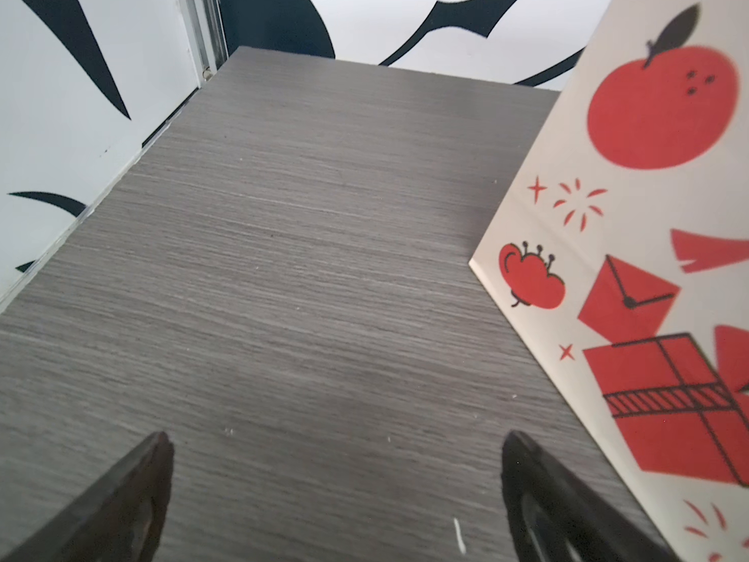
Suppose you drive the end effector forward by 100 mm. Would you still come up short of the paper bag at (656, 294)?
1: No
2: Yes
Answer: 1
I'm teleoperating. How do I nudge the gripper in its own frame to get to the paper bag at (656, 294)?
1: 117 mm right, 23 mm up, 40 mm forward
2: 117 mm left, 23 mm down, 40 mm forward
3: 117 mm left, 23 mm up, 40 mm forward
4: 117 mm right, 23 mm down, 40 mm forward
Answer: 1
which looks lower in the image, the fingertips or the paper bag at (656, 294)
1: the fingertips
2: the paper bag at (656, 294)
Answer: 1
